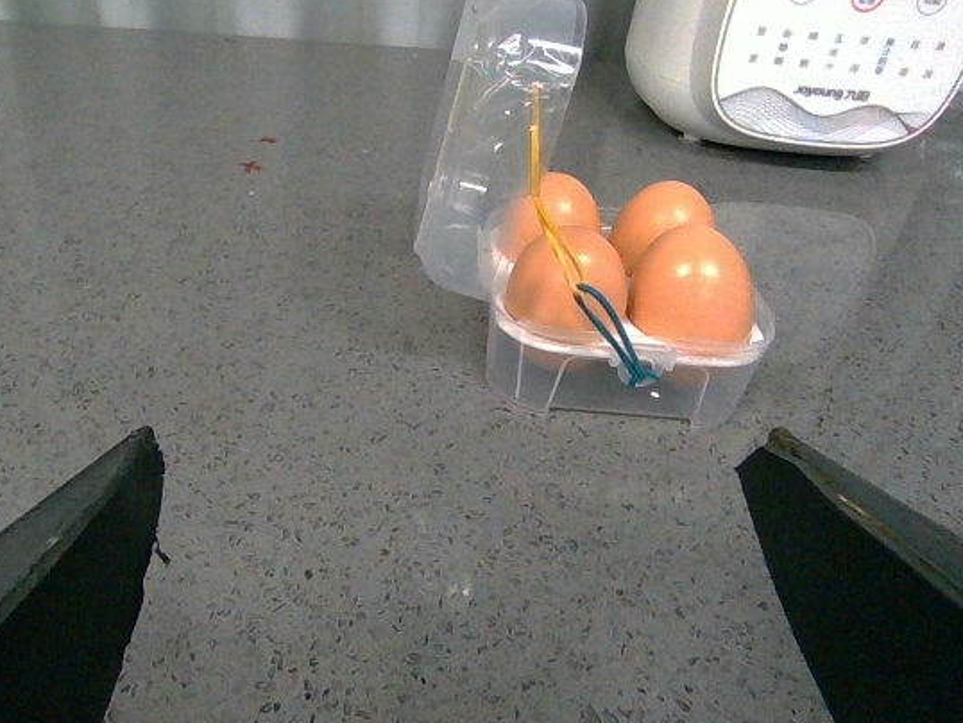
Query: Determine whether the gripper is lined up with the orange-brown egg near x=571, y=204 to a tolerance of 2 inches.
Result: no
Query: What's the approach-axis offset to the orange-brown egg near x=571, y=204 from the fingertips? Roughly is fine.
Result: approximately 7 inches
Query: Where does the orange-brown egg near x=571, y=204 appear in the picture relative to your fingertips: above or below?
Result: above
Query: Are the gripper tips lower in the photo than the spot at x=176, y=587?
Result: no
